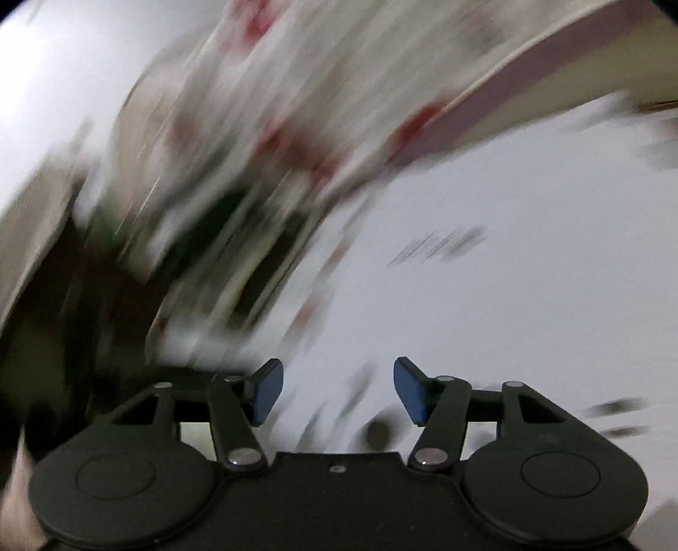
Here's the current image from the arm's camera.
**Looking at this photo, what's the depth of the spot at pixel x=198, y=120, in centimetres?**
75.0 cm.

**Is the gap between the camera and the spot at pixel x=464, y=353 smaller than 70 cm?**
Yes.

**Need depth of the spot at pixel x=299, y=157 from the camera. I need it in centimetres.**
69.9 cm.

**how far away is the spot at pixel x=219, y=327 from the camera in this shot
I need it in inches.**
23.9 in.

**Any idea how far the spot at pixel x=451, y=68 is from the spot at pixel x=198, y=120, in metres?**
0.709 m.

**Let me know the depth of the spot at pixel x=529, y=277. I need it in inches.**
10.8 in.

